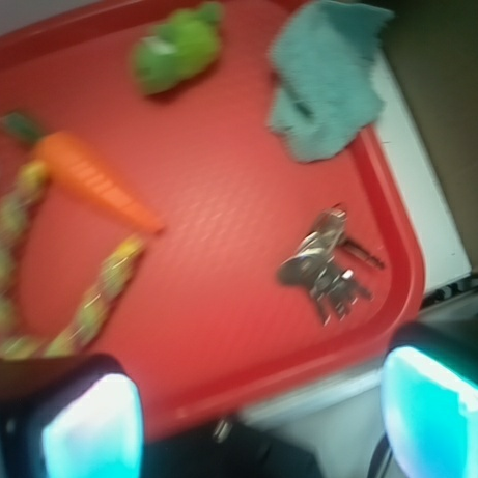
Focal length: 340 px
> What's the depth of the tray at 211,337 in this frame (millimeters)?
221 mm from the camera.
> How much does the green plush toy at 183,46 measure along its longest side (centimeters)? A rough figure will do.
6 cm, roughly.
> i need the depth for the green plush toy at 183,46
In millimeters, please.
Somewhere near 214 mm.
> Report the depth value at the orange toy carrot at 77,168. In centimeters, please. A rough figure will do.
Depth: 21 cm.
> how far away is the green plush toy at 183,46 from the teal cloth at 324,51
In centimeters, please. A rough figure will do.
Just about 9 cm.
